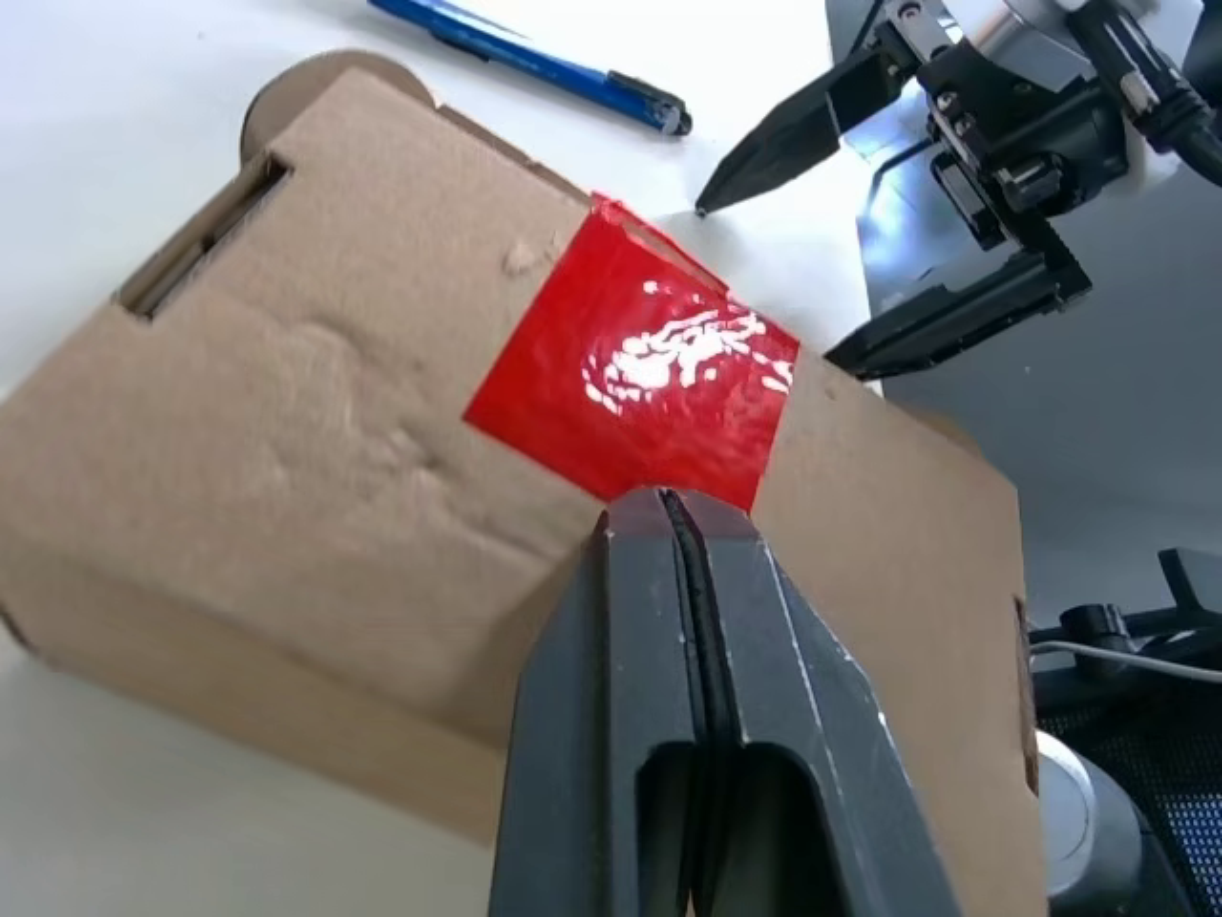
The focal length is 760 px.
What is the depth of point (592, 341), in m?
0.119
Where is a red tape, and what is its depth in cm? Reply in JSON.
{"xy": [642, 367], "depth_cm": 12.1}
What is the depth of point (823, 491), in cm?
12.9
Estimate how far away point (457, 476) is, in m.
0.100
